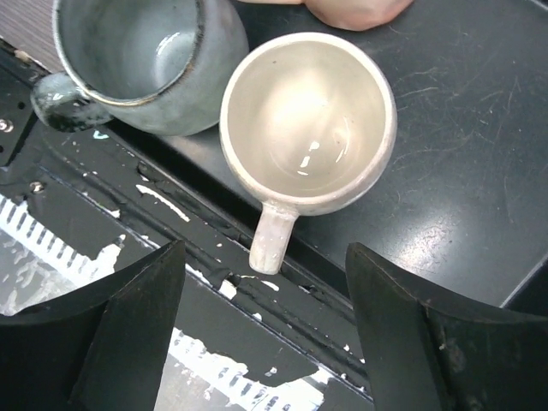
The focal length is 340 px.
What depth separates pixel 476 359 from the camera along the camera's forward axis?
0.06 metres

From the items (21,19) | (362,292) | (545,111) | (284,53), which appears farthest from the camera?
(21,19)

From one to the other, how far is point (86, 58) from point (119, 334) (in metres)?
0.17

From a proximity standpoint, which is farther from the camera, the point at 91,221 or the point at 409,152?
the point at 91,221

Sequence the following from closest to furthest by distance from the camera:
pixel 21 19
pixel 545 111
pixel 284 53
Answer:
1. pixel 284 53
2. pixel 545 111
3. pixel 21 19

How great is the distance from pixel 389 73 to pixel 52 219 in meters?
0.28

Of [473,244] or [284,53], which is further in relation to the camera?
[473,244]

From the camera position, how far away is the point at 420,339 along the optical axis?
0.254ft

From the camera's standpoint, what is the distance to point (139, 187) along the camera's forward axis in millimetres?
262

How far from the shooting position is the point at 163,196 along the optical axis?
260 millimetres

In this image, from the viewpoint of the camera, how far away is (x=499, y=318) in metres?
0.06

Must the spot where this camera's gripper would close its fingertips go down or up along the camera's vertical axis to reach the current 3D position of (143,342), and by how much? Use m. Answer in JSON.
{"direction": "down", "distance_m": 0.023}

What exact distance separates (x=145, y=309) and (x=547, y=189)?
0.820ft

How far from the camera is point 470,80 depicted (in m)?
0.22

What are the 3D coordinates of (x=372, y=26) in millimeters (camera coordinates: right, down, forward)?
(65, -115, 210)

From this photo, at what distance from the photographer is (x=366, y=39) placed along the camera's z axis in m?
0.23

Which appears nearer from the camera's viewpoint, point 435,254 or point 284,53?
point 284,53

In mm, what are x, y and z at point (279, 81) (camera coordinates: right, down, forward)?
(6, -70, 183)

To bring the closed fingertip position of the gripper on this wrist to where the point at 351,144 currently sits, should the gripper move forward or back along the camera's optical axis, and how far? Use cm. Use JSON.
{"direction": "forward", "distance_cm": 4.0}

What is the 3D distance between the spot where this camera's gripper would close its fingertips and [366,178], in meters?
0.06

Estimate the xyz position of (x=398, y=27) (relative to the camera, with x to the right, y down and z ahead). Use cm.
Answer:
(8.6, -12.1, 22.1)

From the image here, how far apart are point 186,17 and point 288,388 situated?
277mm

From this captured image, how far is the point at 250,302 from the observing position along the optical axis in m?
0.26

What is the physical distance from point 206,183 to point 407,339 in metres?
0.19

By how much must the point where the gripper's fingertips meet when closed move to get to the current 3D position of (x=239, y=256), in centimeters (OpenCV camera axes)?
(-2.0, 1.8, 10.5)

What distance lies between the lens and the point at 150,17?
21.9 centimetres

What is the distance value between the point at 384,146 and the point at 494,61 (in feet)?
0.43
